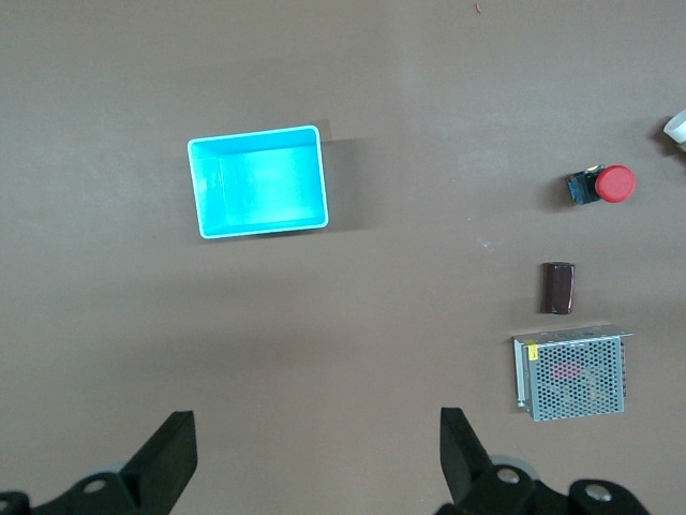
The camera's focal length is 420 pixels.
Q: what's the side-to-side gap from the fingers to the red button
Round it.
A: Right by 29 centimetres
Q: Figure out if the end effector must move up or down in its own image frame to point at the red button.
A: Up
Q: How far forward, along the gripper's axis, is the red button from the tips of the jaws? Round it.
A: 28 centimetres
